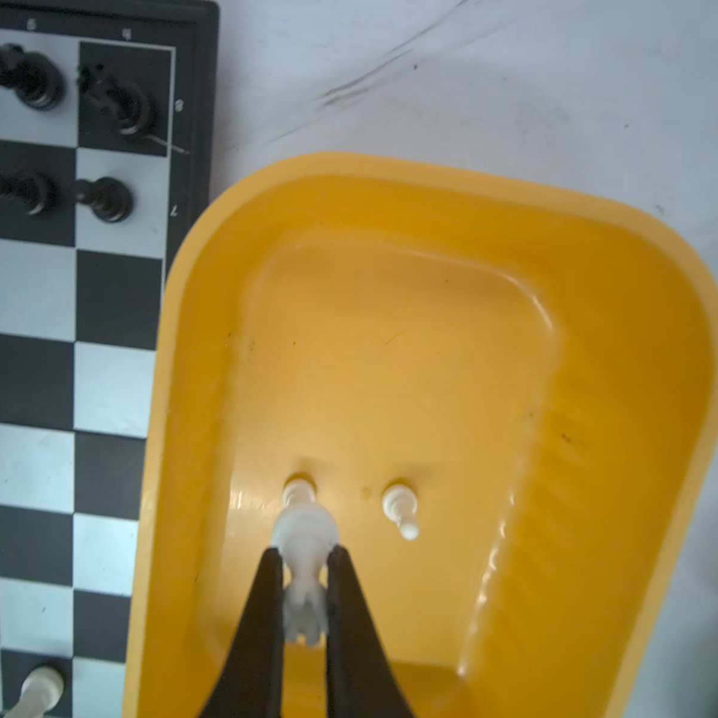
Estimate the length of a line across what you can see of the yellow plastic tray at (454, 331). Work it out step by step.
Actual size ≈ 16.3 cm
Edge pixels: (150, 428), (701, 481)
Size in the image = √((701 - 150)² + (481 - 428)²) = 554 px
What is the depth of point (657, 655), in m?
0.200
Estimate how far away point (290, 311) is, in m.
0.177
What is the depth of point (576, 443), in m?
0.159
